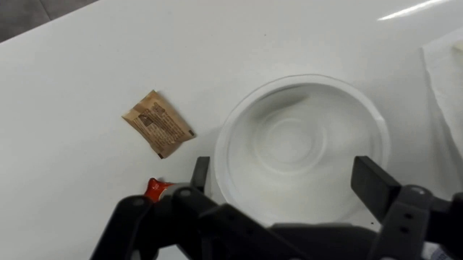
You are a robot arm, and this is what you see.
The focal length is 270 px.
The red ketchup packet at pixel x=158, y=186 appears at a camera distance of 30 cm.
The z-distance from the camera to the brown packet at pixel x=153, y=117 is 27 cm.
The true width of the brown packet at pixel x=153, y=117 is 6 cm.
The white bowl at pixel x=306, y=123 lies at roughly 28 cm from the camera.
